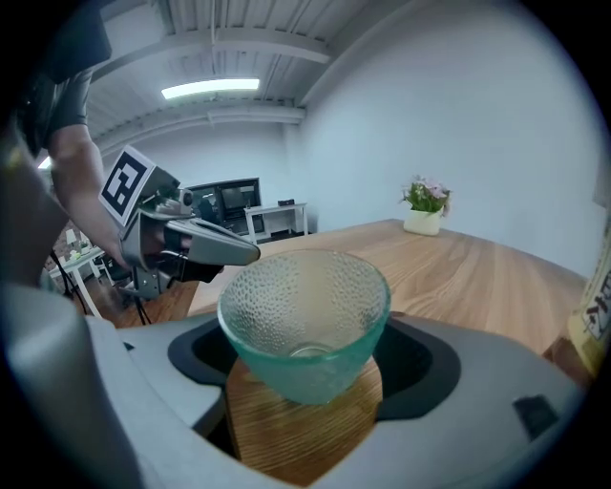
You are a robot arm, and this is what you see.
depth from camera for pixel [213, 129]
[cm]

around 186.9cm

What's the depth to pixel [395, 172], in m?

around 0.914m

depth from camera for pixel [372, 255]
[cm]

around 26.2cm

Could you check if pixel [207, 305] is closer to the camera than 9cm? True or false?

false

